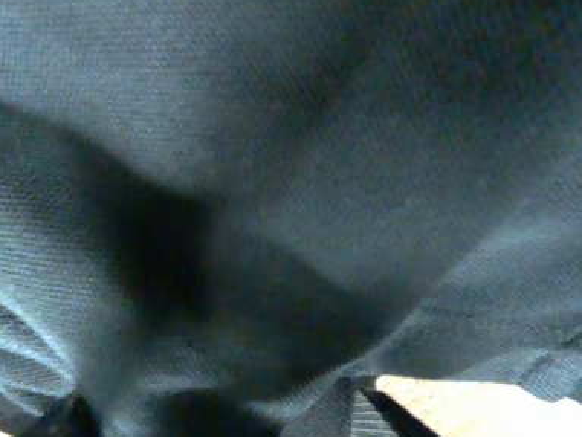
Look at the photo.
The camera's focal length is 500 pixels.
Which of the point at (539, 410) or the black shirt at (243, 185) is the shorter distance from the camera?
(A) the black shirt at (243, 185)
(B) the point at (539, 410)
A
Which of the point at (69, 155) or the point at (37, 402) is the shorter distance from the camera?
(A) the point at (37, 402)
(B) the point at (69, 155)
B
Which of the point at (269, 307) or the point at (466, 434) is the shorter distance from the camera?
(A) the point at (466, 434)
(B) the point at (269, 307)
B
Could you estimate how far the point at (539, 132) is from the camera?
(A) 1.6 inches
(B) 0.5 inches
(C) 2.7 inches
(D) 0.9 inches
C
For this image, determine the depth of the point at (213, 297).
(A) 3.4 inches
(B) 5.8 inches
A
